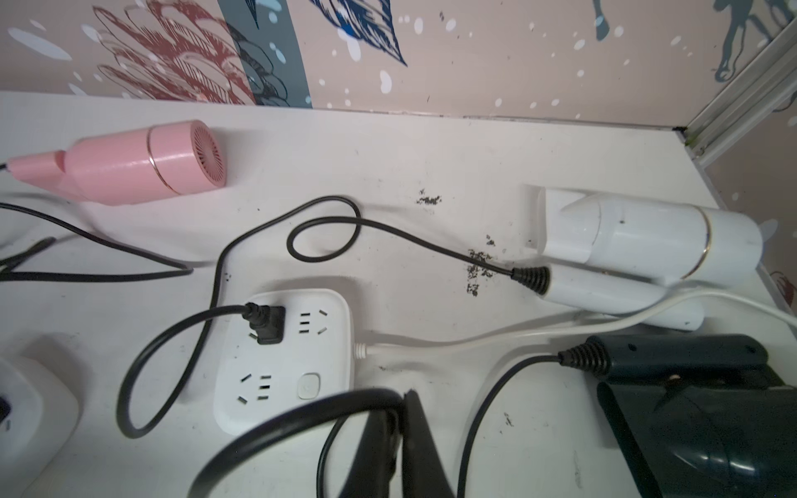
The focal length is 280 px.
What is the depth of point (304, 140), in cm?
36.6
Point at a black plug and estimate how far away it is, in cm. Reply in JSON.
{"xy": [264, 317], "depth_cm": 19.7}
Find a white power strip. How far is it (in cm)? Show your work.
Location: (272, 377)
Edges: (220, 364), (352, 358)
Size in the image = √((352 - 220)² + (364 - 358)²) = 132 px
Real size ≈ 9.8 cm
Depth = focal length · real size / size in the image = 280 · 9.8 / 132 = 20.8 cm
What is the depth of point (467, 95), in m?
0.400
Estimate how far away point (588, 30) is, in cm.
32.9
